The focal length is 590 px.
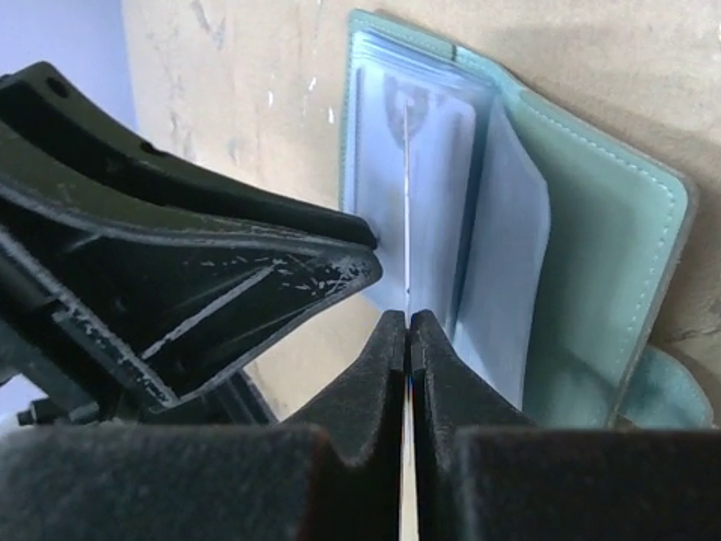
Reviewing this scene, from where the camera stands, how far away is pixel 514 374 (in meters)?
0.162

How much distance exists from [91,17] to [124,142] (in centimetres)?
54.2

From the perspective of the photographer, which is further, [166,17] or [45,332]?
[166,17]

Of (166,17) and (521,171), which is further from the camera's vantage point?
(166,17)

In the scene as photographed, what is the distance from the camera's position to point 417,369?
0.340 ft

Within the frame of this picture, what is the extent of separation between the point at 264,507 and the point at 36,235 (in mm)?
154

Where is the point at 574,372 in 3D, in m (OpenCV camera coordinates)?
(0.056, 0.027, 0.151)

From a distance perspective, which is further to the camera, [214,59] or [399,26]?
[214,59]

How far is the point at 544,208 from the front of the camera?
0.140 meters

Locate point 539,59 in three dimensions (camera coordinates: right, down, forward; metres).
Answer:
(0.048, -0.056, 0.152)

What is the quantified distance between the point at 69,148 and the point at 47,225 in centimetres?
3.2

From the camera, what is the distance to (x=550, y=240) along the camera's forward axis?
15.3 cm

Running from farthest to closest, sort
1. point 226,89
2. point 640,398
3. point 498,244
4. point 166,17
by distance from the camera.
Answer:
point 166,17 → point 226,89 → point 498,244 → point 640,398

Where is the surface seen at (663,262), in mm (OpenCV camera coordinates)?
(64, -2, 120)

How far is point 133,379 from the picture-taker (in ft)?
0.622

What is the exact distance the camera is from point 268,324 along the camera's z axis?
0.200 meters

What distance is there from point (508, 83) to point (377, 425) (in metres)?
0.114

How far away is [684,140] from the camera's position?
0.396 feet

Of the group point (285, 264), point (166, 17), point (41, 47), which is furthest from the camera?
point (41, 47)

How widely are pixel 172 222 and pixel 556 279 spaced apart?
0.106 m

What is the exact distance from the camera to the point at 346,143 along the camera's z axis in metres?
0.225

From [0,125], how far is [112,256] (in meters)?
0.043

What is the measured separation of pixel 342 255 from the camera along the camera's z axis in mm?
191
